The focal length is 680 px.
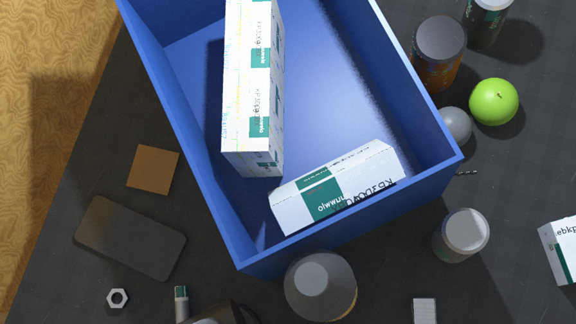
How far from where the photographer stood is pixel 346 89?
954 millimetres

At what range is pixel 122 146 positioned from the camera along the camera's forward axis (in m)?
0.976

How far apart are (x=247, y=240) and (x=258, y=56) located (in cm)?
22.9

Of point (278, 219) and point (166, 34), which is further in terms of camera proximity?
point (166, 34)

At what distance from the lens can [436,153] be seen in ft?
2.583

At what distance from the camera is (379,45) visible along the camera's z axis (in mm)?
803

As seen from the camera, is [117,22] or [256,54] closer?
[256,54]

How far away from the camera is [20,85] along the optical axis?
39.45 inches

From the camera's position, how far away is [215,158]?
0.953 metres

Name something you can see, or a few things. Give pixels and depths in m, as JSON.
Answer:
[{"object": "can", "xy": [460, 235], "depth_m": 0.764}, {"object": "bottle", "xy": [319, 284], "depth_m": 0.604}, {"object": "box", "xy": [254, 88], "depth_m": 0.812}, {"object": "tile", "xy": [153, 170], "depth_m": 0.956}]

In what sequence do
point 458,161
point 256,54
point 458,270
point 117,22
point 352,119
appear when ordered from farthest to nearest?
point 117,22 → point 352,119 → point 458,270 → point 256,54 → point 458,161

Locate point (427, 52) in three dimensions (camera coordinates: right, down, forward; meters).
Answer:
(0.171, -0.134, 0.829)

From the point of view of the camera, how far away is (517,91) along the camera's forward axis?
0.930 meters

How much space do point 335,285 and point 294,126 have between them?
1.078 ft

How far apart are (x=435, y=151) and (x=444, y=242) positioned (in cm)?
10.5

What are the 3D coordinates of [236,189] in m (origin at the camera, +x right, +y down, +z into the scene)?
(-0.071, 0.038, 0.940)

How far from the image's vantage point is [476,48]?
939 mm

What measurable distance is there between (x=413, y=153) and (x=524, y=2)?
270 millimetres
